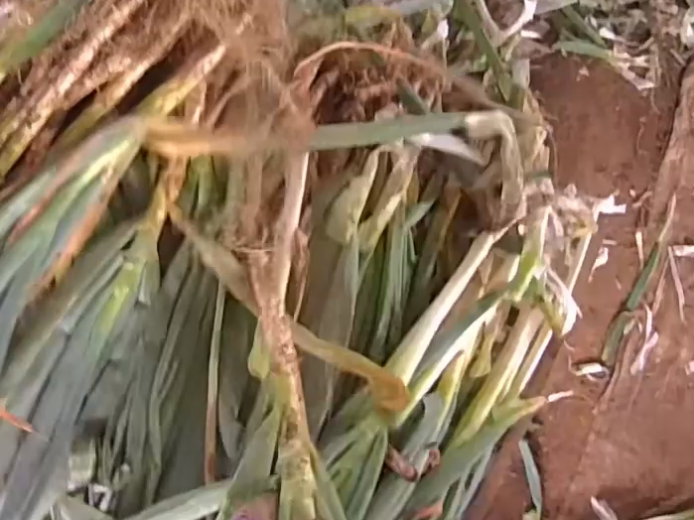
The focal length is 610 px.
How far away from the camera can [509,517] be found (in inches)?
48.93

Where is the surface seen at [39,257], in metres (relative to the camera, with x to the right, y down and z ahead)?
(-0.343, -0.004, 0.621)

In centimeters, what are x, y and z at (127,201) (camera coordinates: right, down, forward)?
(-26.5, -7.2, 70.5)

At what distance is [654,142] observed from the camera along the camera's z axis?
148.0cm

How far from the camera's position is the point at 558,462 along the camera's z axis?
1.283 m

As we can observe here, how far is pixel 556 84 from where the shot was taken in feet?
4.974

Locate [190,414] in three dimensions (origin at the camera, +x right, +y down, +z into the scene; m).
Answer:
(-0.176, 0.177, 0.665)

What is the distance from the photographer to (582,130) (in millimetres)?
1502

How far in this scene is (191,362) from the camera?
2.228 feet

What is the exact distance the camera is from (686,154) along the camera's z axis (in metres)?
1.475

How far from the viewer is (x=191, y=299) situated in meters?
0.696

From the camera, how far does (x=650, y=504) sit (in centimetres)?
127.4
